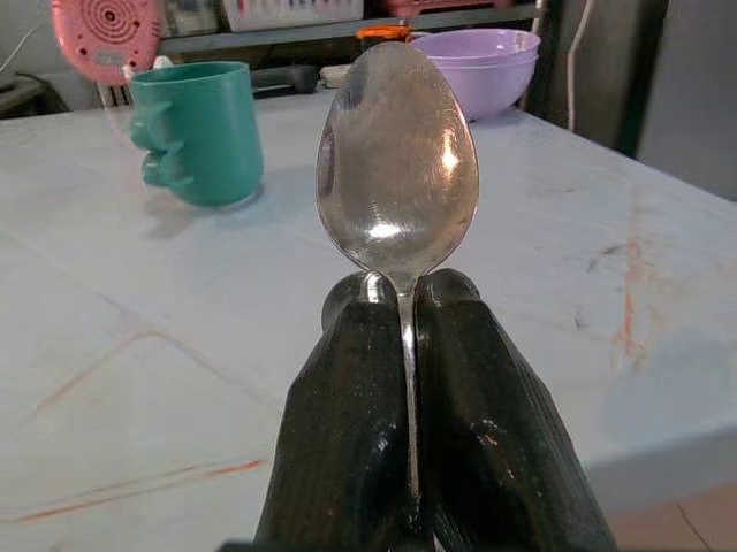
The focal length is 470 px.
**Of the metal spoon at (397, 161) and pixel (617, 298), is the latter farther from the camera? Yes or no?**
yes

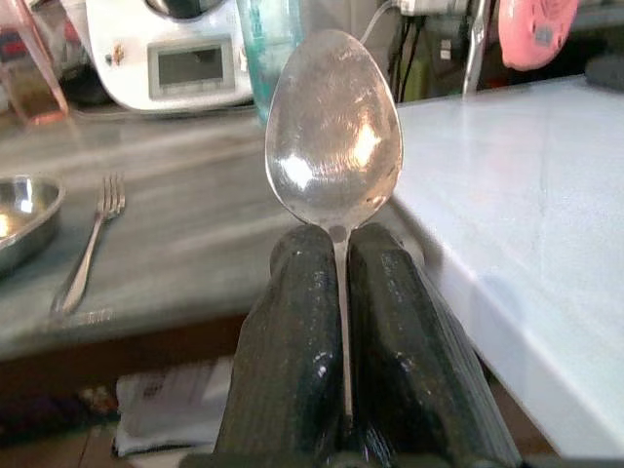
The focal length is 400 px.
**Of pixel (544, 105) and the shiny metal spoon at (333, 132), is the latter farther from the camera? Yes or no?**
no

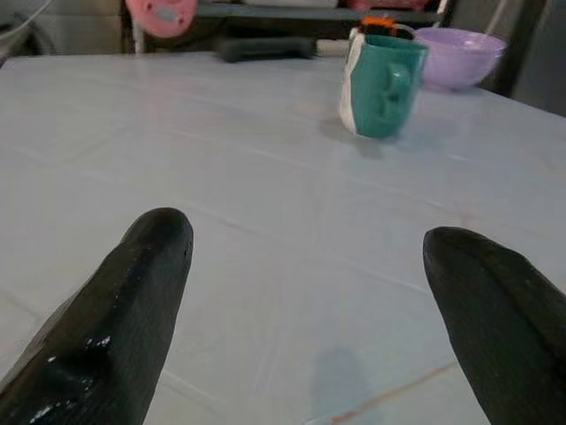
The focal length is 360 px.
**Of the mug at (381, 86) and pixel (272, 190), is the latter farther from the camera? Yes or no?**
no

